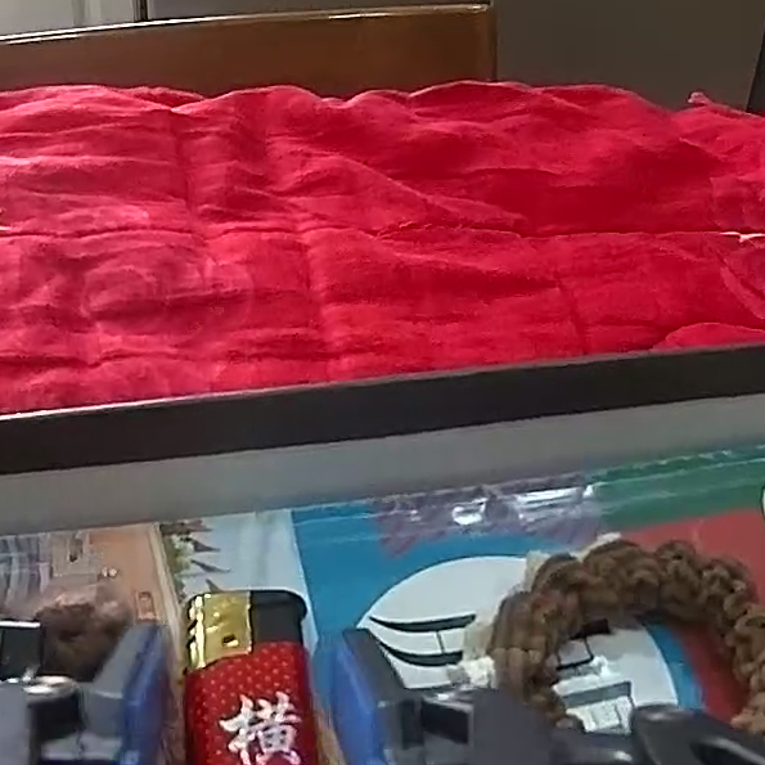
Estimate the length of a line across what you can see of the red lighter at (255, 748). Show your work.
True size: about 2.3 cm
Opposite edges: (188, 756), (316, 741)
Size in pixels = sqrt((316 - 188)^2 + (756 - 741)^2) = 129 px
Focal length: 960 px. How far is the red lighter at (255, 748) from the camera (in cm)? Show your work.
Depth = focal length * true size / size in pixels = 960 * 2.3 / 129 = 17.1 cm
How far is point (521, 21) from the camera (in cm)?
118.4
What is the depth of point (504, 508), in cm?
21.8
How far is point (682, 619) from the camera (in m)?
0.195
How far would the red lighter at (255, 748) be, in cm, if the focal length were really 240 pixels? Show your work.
Depth = focal length * true size / size in pixels = 240 * 2.3 / 129 = 4.3 cm
